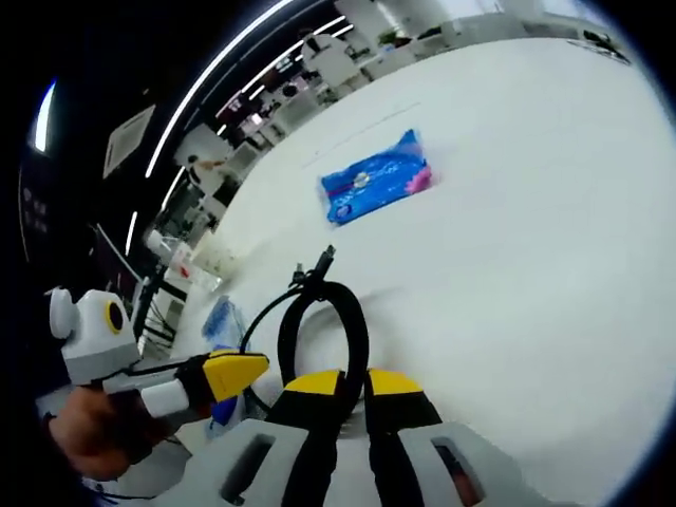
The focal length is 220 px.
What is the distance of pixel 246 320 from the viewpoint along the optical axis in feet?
0.867

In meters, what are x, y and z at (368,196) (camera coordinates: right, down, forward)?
(0.022, -0.074, 0.239)

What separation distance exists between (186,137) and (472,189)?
544.7cm

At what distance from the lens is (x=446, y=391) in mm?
105

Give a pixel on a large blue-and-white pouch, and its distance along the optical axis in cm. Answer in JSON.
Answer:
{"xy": [220, 317], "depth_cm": 27.7}

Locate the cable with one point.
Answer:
(321, 306)

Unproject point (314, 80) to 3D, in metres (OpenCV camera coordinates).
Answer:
(-0.451, -2.451, 2.230)

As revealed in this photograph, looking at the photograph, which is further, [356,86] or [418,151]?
[356,86]

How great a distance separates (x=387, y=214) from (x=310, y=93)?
2709mm

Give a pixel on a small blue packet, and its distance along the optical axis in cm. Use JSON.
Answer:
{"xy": [378, 177], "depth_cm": 24.2}

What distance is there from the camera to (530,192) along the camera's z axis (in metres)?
0.128

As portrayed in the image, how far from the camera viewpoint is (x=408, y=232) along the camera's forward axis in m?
0.186

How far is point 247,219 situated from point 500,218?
514 millimetres

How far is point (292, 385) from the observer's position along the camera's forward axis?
0.082m

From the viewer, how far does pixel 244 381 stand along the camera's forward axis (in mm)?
123

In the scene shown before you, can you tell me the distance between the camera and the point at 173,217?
3.806 metres

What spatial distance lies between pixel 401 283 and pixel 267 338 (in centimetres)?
15.3

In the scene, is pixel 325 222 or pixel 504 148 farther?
pixel 325 222

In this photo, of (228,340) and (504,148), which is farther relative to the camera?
(228,340)

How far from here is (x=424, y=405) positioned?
67 millimetres
